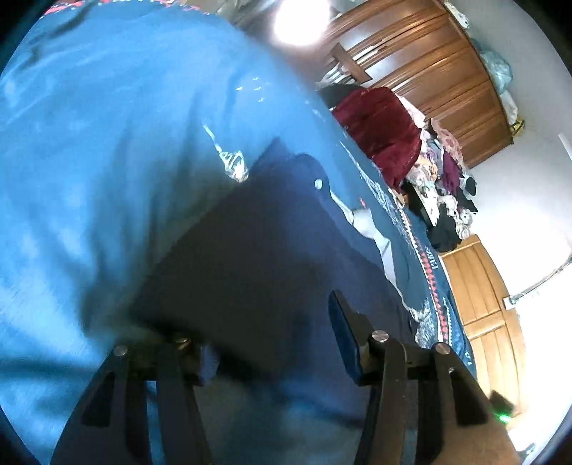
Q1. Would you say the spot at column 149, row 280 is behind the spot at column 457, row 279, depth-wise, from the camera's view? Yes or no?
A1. No.

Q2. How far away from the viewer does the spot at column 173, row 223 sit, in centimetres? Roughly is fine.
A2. Around 12 cm.

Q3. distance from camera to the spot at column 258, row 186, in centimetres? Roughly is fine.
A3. Around 18 cm.

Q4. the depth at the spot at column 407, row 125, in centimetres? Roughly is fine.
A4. Around 123 cm.

